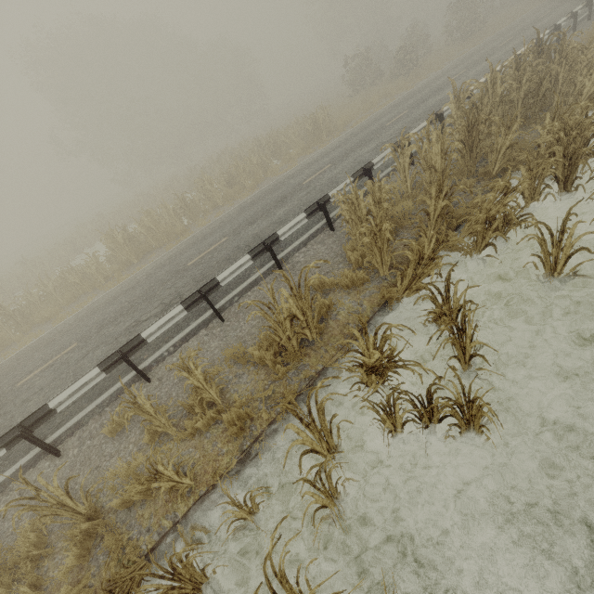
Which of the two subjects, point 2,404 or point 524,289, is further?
point 2,404

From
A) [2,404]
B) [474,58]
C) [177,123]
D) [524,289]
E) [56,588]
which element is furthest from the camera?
[177,123]

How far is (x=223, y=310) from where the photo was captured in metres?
7.48

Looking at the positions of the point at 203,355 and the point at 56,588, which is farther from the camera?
the point at 203,355

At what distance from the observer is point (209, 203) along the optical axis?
17.3 meters

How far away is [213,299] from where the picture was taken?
7898 mm

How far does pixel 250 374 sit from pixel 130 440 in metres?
2.45

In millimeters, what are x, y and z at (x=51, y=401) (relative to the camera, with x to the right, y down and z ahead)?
(-4746, 2019, 5742)

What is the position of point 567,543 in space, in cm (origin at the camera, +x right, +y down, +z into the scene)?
(269, 245, 296)

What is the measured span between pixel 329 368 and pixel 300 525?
2.22m

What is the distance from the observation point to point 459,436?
370 centimetres

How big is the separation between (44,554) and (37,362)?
6859mm

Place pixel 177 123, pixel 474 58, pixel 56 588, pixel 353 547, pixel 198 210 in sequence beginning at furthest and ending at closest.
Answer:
1. pixel 177 123
2. pixel 474 58
3. pixel 198 210
4. pixel 56 588
5. pixel 353 547

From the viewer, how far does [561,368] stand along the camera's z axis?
4.18m

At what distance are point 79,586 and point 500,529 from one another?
4.92m

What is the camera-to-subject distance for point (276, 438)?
15.1ft

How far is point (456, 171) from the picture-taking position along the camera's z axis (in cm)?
768

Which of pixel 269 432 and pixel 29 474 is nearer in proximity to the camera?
pixel 269 432

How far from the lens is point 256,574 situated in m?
3.78

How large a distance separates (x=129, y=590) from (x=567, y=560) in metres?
4.61

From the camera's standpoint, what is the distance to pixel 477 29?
2895 centimetres
